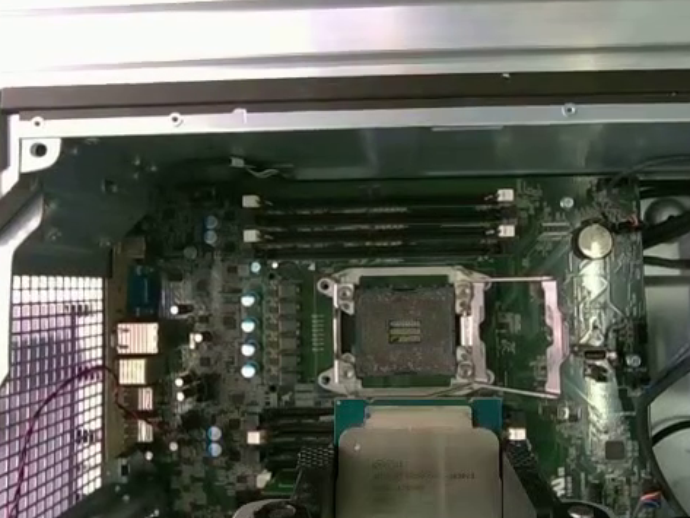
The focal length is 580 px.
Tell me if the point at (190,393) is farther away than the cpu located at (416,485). Yes.
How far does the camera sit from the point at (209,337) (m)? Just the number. 0.351
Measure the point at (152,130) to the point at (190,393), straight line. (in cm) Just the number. 18.7
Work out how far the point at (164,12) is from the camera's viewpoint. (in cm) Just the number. 38.3
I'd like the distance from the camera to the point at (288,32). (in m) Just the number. 0.377
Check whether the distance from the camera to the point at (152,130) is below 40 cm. Yes.
